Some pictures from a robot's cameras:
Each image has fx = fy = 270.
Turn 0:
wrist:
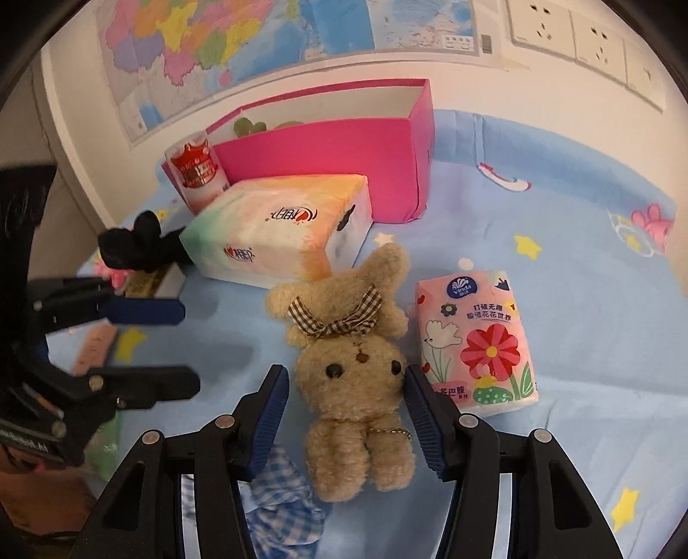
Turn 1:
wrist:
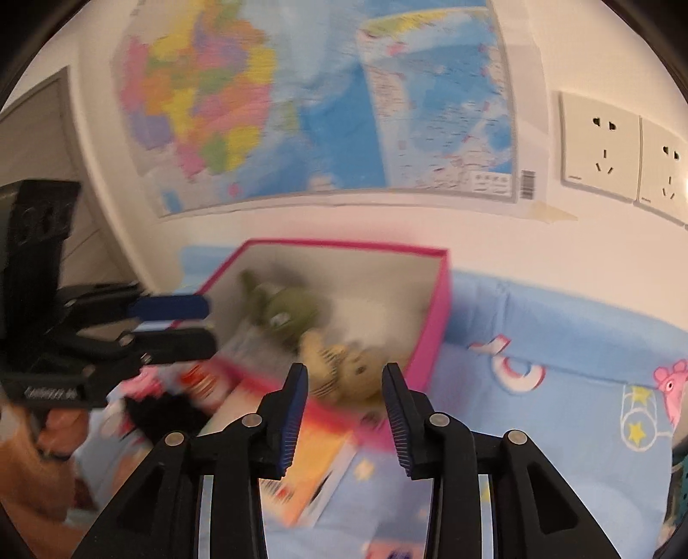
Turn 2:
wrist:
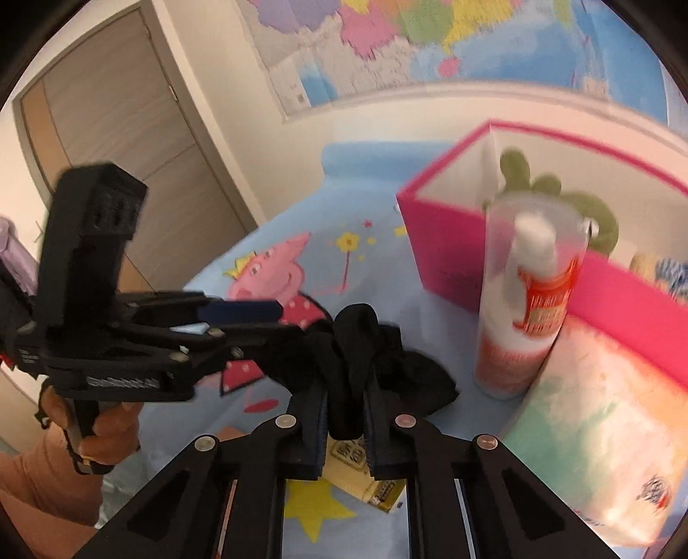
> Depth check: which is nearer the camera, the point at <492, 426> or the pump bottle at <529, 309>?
The pump bottle at <529, 309>.
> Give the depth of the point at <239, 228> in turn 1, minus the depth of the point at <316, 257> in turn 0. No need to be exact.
31 centimetres.
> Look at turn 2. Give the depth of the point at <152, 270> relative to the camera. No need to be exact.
108 centimetres.
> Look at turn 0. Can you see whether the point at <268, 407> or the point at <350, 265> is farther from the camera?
The point at <350, 265>.
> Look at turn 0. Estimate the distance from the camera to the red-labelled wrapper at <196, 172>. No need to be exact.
18 centimetres.
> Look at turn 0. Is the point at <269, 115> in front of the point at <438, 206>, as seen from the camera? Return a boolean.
False
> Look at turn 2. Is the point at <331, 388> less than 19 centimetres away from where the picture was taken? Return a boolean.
True
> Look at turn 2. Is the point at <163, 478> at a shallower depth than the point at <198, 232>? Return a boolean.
True
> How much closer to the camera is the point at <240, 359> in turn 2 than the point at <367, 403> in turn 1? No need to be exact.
11 centimetres.
